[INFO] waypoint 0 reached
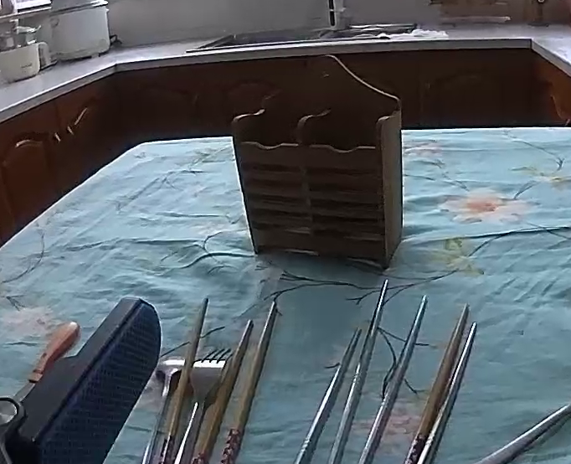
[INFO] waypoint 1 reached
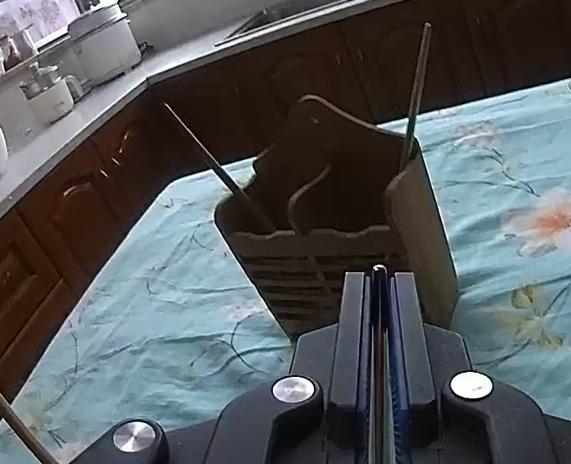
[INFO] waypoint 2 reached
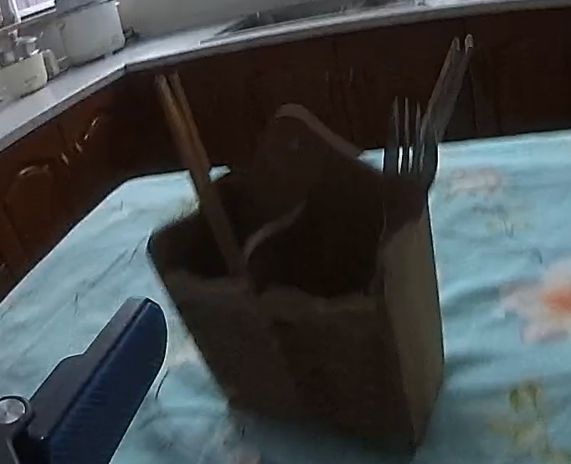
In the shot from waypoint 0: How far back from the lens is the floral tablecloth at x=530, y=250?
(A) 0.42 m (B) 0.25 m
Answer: (A)
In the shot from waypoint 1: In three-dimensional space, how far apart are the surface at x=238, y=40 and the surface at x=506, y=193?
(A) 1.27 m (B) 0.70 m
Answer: (A)
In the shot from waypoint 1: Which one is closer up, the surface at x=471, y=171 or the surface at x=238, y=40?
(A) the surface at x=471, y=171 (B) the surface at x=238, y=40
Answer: (A)
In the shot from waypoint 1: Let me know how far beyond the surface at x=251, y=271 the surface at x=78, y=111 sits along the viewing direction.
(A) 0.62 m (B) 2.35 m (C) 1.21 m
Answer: (C)
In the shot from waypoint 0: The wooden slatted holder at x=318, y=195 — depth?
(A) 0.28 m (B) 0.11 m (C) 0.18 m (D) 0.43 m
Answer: (D)
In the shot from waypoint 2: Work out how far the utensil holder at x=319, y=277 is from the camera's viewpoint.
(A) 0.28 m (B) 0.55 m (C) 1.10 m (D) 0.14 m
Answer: (A)
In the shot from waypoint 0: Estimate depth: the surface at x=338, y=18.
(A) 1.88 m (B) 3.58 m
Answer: (A)
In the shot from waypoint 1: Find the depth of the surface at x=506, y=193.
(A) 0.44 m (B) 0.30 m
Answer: (A)
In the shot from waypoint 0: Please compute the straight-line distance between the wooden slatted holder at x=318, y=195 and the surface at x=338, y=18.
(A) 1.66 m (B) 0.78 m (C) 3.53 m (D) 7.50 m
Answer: (A)
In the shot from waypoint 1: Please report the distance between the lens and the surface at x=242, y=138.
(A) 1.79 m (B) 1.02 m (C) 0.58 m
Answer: (A)
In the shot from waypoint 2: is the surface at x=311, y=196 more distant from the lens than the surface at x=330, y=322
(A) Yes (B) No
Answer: (A)
